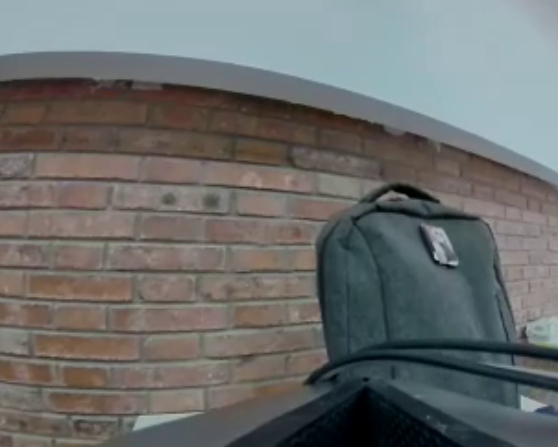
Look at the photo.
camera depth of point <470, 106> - 587 mm
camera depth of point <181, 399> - 520 mm
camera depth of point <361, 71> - 524 mm
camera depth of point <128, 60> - 465 mm
